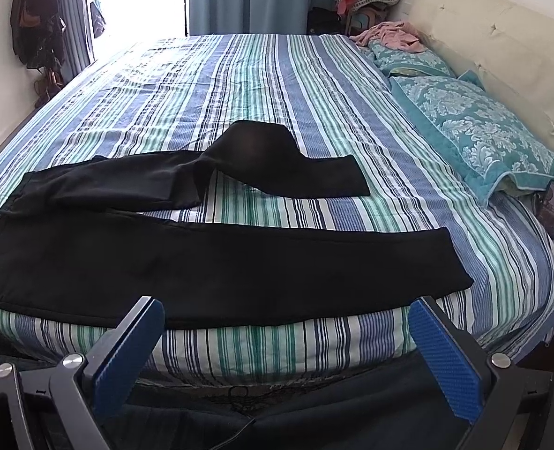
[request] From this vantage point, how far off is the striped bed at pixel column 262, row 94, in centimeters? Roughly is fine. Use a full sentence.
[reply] The range from the camera to the striped bed at pixel column 262, row 94 is 86cm.
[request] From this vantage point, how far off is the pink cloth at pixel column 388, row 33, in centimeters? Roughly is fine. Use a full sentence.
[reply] The range from the camera to the pink cloth at pixel column 388, row 33 is 122cm.
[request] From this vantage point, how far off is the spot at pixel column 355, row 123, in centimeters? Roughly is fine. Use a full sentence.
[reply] The range from the camera to the spot at pixel column 355, row 123 is 76cm.
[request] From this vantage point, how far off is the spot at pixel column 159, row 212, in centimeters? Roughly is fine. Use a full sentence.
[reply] The range from the camera to the spot at pixel column 159, row 212 is 47cm.
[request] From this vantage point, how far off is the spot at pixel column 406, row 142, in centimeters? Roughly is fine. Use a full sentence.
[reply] The range from the camera to the spot at pixel column 406, row 142 is 70cm.
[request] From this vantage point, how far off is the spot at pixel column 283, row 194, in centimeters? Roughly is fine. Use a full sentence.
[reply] The range from the camera to the spot at pixel column 283, row 194 is 52cm.
